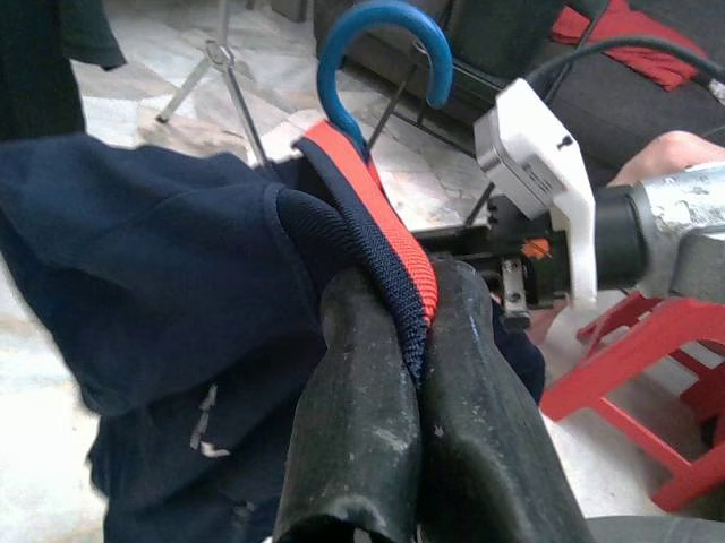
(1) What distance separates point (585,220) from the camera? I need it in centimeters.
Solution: 18.7
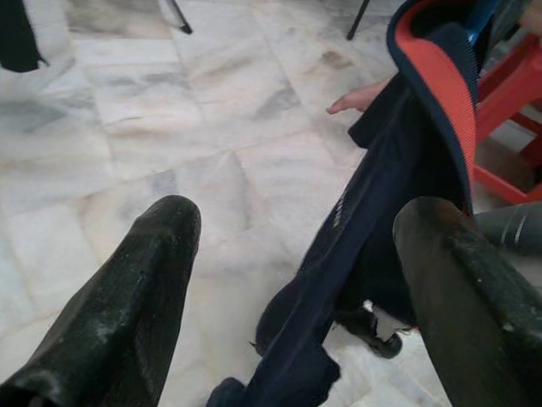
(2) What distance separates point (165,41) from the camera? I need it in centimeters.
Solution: 109.6
